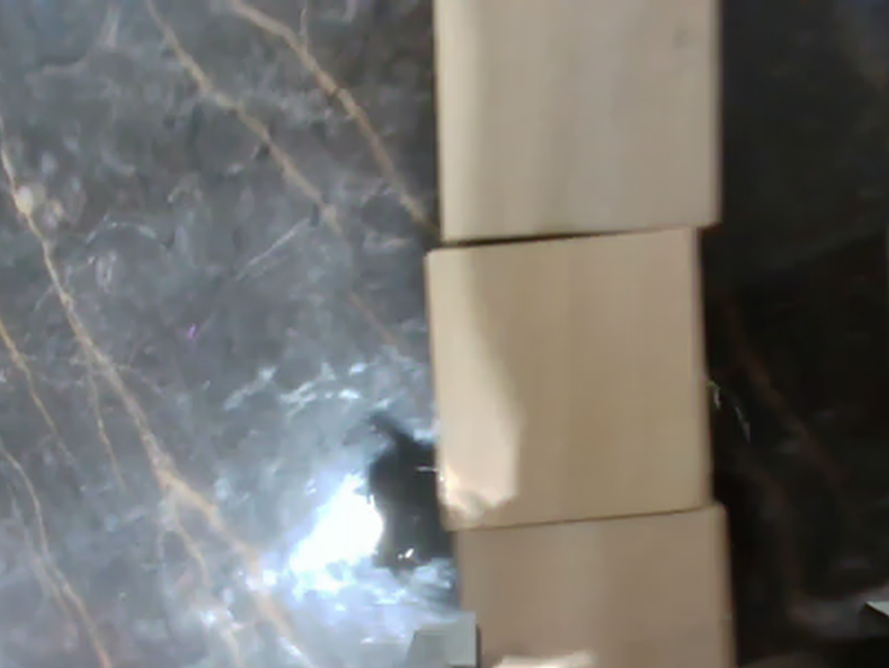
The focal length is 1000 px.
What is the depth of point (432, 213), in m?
0.268
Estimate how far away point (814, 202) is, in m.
0.271
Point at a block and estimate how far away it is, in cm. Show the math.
Location: (576, 78)
Endpoints: (438, 120), (717, 120)
Apparent size = 717 - 438 = 279 px
True size: about 5.8 cm
Depth = focal length * true size / apparent size = 1000 * 5.8 / 279 = 20.8 cm
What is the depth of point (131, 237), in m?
0.267
